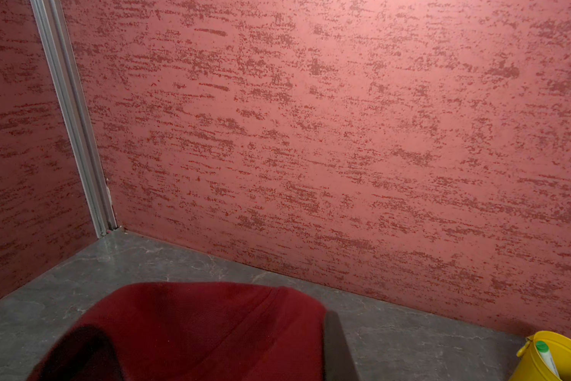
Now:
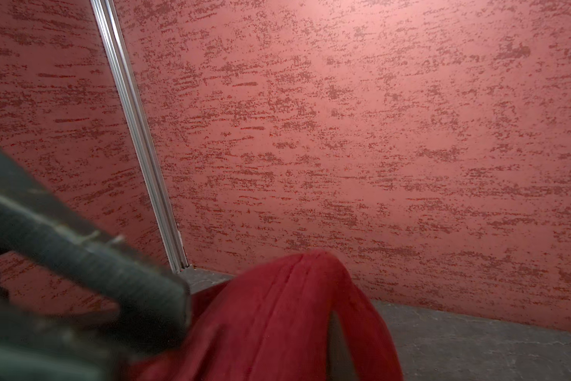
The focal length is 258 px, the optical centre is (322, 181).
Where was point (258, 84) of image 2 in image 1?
[227, 35]
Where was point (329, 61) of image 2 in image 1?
[317, 29]
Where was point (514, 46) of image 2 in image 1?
[506, 64]
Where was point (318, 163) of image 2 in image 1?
[286, 141]
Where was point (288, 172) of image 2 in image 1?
[250, 145]
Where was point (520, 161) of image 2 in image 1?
[484, 178]
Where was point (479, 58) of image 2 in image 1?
[472, 69]
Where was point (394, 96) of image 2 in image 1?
[380, 87]
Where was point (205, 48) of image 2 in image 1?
out of view
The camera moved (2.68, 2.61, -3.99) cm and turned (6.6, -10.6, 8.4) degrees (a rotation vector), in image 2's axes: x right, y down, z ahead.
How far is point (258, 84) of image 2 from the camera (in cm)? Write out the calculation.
Match in image 1: (227, 35)
Lens distortion: small, but non-square pixels can throw off triangulation
Depth by eye ≈ 53.8 cm
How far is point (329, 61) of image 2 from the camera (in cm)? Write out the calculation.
Match in image 1: (317, 29)
Lens distortion: small, but non-square pixels can throw off triangulation
Depth by eye ≈ 47.1 cm
